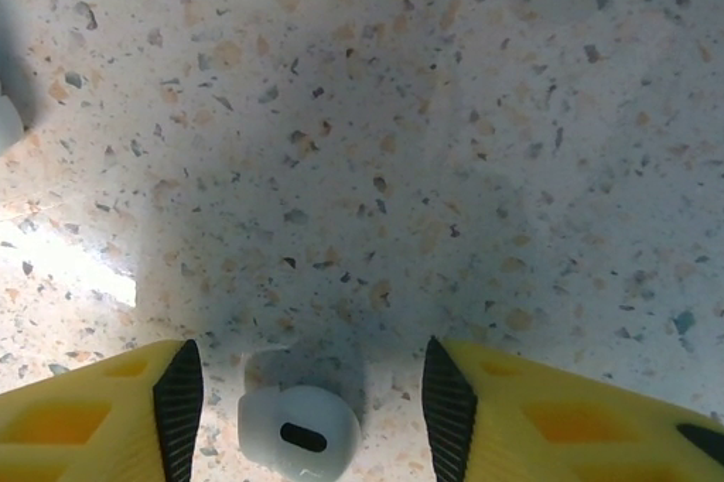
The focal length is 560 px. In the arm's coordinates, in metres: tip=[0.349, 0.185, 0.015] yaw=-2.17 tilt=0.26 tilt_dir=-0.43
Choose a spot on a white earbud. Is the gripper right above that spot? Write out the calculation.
White earbud: pixel (299, 431)
Going straight down, the gripper lands at: (312, 352)
Gap right in the picture ≈ -0.001 m
Gap up in the picture ≈ -0.007 m
Picture right, in the arm's axes = (cos(yaw), sin(yaw)) = (cos(-2.17), sin(-2.17)) = (-0.564, -0.826)
Picture up, in the arm's axes = (-sin(yaw), cos(yaw)) = (0.826, -0.564)
Move = gap right · picture right + gap up · picture up = -0.001 · (-0.564, -0.826) + (-0.007) · (0.826, -0.564) = (-0.005, 0.005) m
New position = tip + move = (0.349, 0.185) + (-0.005, 0.005) = (0.344, 0.190) m
Distance to move = √((-0.005)² + 0.005²) = 0.007 m
Lined up (within 0.02 m)? 0.007 < 0.02, so yes
